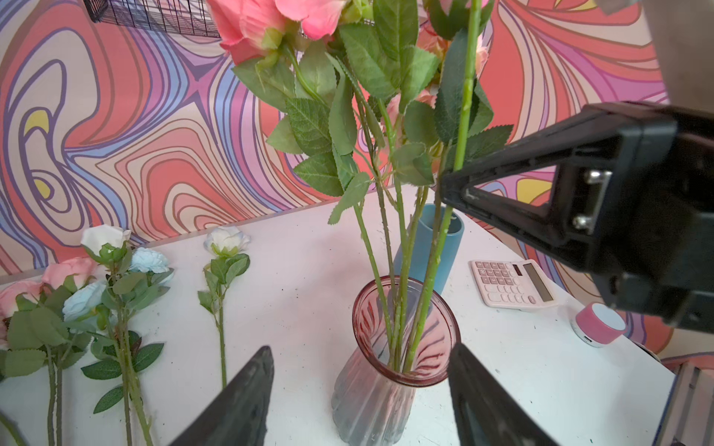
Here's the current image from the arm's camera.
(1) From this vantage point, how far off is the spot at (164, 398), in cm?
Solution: It's 32.9 centimetres away.
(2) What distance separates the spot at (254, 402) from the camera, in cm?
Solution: Its depth is about 7.7 centimetres.
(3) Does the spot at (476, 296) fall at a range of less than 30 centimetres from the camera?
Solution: No.
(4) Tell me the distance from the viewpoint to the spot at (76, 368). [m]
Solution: Approximately 0.341 metres.
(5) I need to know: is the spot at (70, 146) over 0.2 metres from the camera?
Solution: Yes.
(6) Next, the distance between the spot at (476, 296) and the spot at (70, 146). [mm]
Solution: I'd say 779 millimetres.
